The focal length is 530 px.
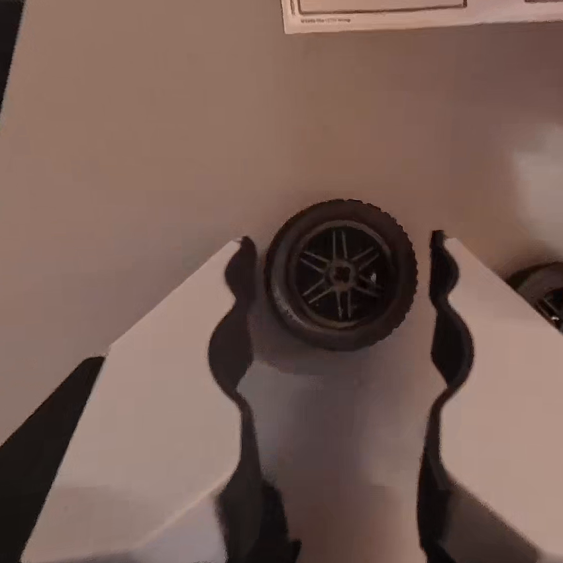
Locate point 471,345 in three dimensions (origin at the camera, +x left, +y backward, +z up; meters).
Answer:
(-0.034, -0.090, -0.011)

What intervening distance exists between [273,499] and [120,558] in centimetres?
10.9

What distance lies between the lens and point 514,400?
79 millimetres

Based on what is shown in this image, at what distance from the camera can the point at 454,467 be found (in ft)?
0.228

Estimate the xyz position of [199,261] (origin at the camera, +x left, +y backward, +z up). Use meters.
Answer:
(0.024, -0.171, 0.006)

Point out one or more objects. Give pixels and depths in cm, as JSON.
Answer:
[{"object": "counter", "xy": [154, 102], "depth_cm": 17.3}]

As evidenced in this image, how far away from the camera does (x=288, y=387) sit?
16.9cm

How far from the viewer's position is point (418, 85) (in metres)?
0.174

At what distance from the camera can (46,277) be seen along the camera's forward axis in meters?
0.170

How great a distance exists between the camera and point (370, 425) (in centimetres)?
16.8

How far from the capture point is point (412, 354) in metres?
0.169

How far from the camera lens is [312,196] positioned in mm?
172
